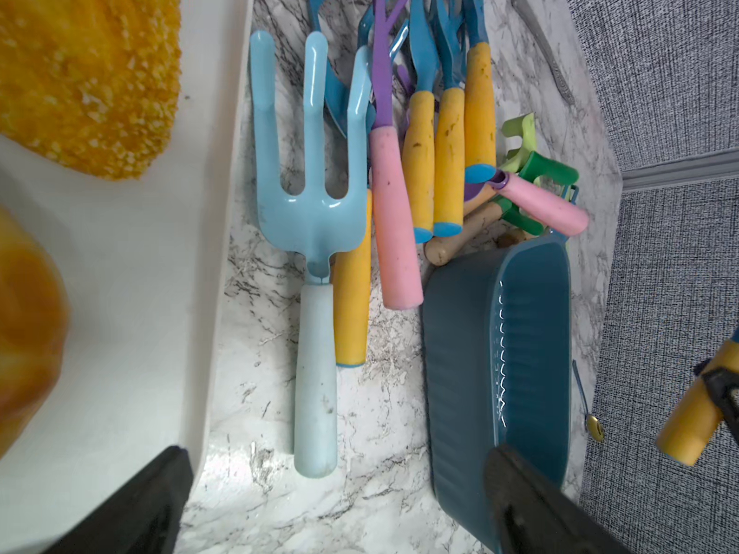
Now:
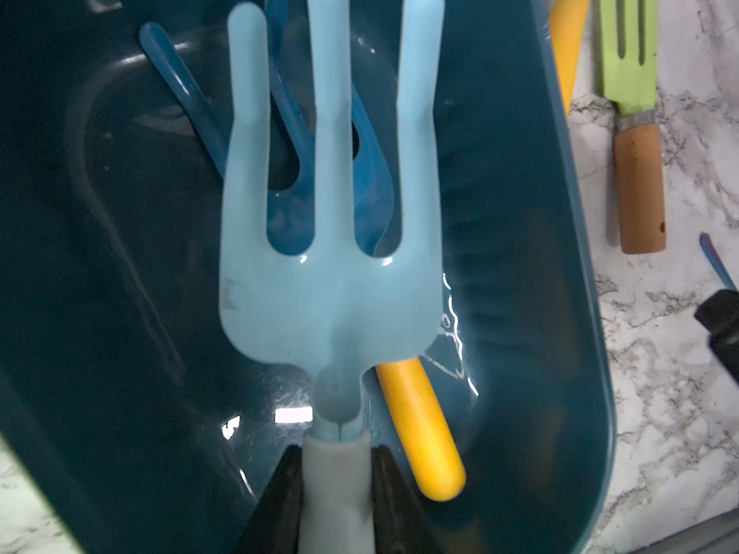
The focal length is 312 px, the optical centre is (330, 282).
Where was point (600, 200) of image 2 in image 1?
hidden
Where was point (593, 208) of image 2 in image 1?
hidden
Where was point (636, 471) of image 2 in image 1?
hidden
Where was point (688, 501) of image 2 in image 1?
hidden
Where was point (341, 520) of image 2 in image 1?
moved
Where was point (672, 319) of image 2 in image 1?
hidden
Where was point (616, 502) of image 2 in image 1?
hidden
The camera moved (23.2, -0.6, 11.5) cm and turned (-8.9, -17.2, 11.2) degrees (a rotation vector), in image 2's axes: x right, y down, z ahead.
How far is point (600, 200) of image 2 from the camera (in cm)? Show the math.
Match in image 1: hidden, so can't triangulate
Estimated depth ≈ 21.4 cm
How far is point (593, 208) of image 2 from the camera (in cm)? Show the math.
Match in image 1: hidden, so can't triangulate
Estimated depth ≈ 21.2 cm
